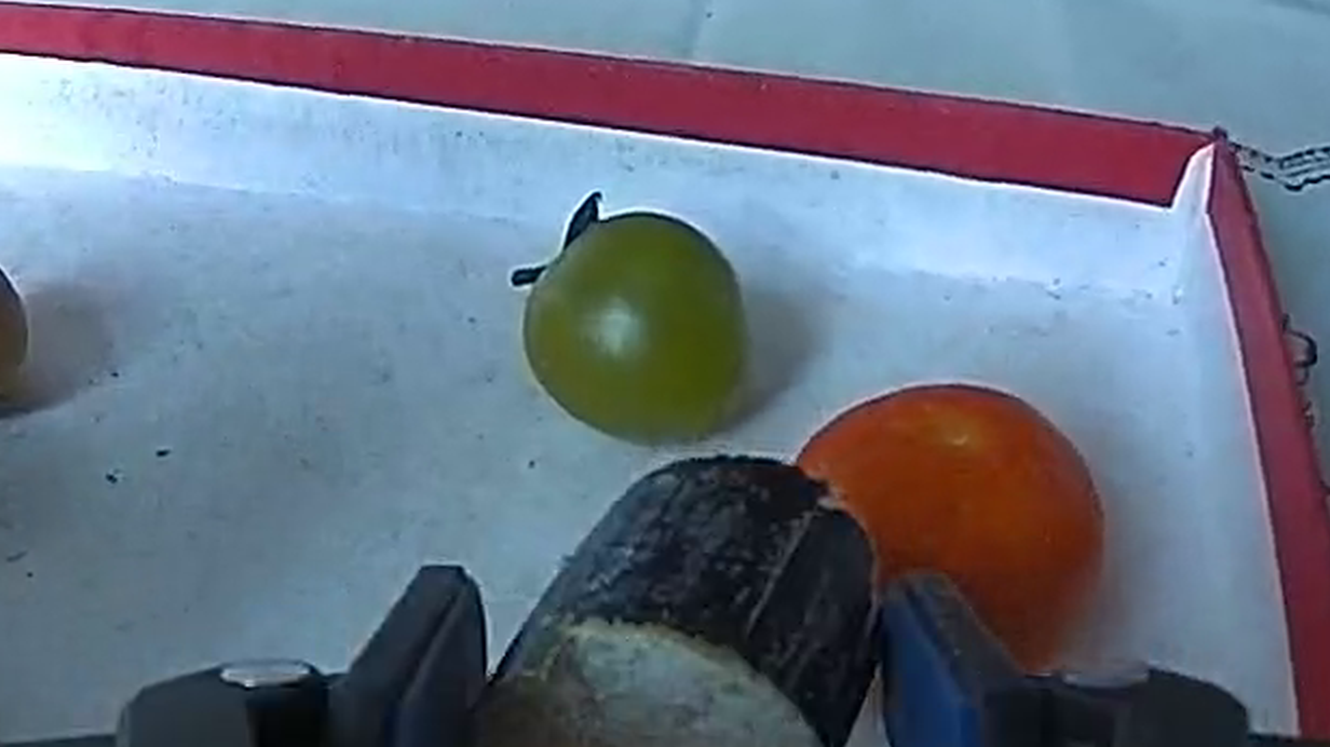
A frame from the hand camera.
- Which side of the orange at x=964, y=484, left or right, should a spoon go if it must sit between the orange at x=964, y=484 and the green fruit at x=640, y=348 in the picture? Return JSON.
- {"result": "left"}
- In the camera image, which one lacks the other on its left side: the green fruit at x=640, y=348 or the orange at x=964, y=484? Return JSON.
- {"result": "the green fruit"}
- If a horizontal line swept down the image from its top edge, which would it touch first, the orange at x=964, y=484 or the green fruit at x=640, y=348? Return JSON.
- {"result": "the green fruit"}
